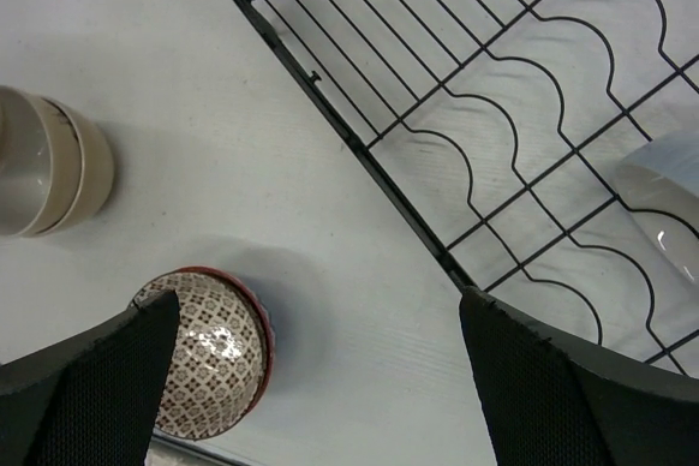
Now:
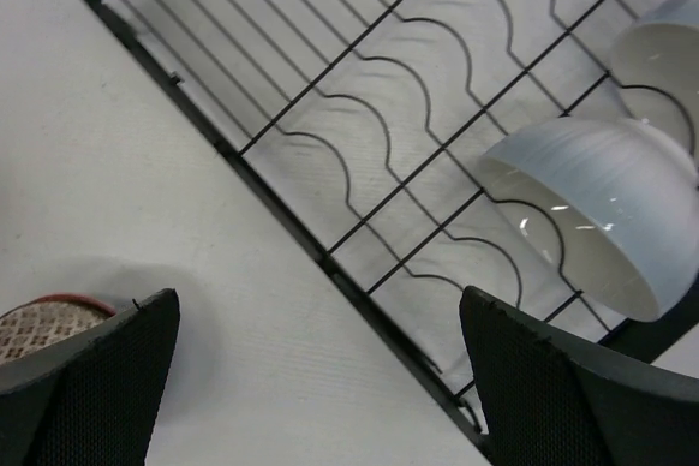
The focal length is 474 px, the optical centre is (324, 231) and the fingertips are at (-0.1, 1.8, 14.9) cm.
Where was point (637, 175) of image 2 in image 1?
out of view
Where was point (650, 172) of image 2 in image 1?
out of view
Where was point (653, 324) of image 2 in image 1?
out of view
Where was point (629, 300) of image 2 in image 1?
out of view
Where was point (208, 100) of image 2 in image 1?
[339, 97]
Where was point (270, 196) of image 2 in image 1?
[393, 190]
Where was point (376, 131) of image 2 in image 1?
[503, 132]
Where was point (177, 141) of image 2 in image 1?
[306, 134]
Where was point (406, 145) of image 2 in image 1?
[534, 148]
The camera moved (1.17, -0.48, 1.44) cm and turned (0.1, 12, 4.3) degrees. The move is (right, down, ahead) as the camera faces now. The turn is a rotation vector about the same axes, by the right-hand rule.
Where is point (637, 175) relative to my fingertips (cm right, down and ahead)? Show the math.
Same point in image 1: out of view, so can't triangulate
Depth ≈ 20.1 cm
Right of the camera ≈ 13.5 cm
Down from the camera ≈ -2.4 cm
From the fingertips = (right, down, depth) − fingertips = (13.5, -2.4, 20.1) − (-0.1, 1.8, 14.9) = (13.6, -4.2, 5.2) cm
Between the fingers? no
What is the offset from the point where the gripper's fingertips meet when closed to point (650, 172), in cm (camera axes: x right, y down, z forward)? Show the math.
Same point in image 1: out of view, so can't triangulate
Depth ≈ 20.1 cm
Right of the camera ≈ 14.0 cm
Down from the camera ≈ -2.6 cm
From the fingertips = (right, down, depth) − fingertips = (14.0, -2.6, 20.1) − (-0.1, 1.8, 14.9) = (14.1, -4.4, 5.2) cm
Between the fingers? no
